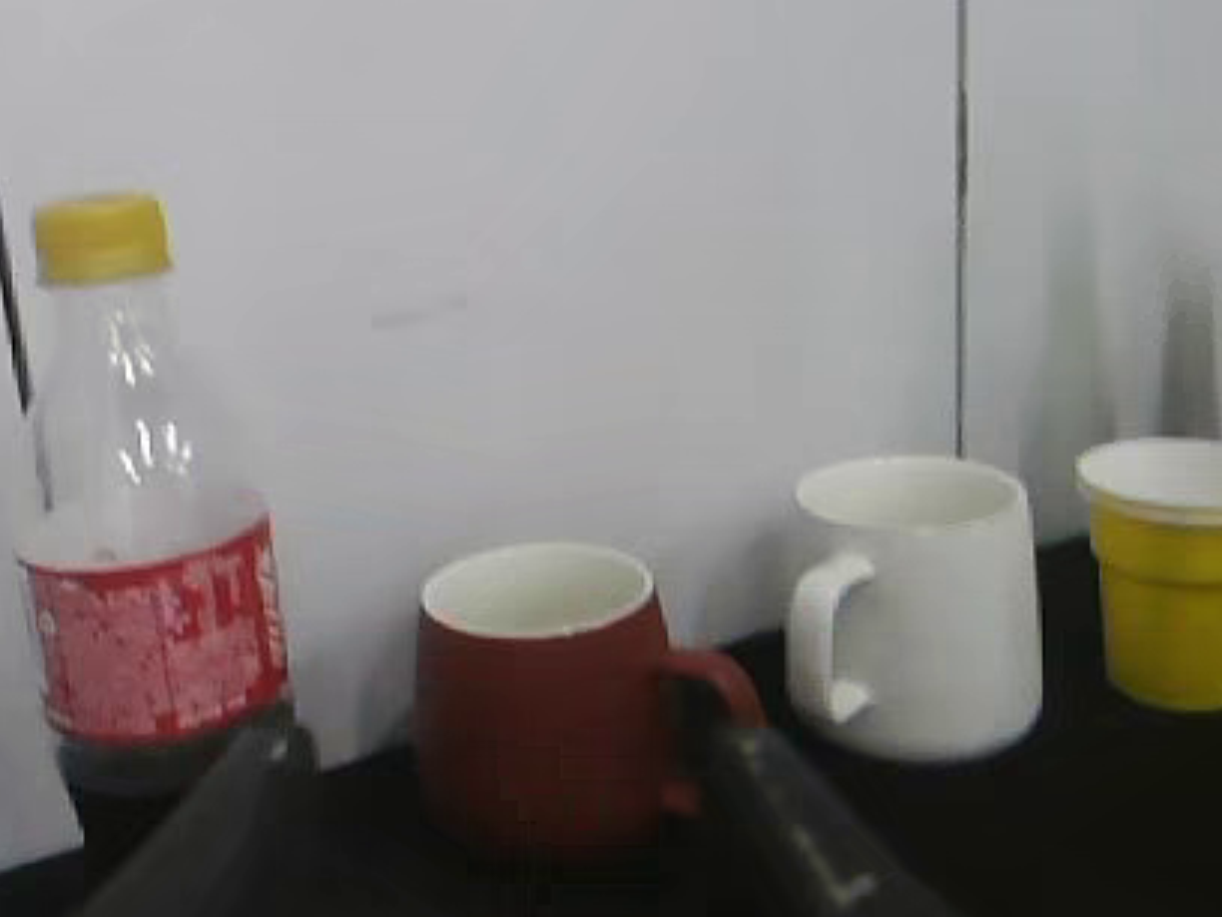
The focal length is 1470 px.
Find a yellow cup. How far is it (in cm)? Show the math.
Pixel: (1187, 564)
Edge pixels: (1187, 439), (1187, 711)
Apparent size = 711 - 439 = 272 px
Physical size ≈ 10.5 cm
Distance = focal length · physical size / apparent size = 1470 · 10.5 / 272 = 56.7 cm
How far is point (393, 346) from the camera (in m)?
0.527
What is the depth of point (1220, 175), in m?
0.712
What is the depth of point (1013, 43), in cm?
63.7
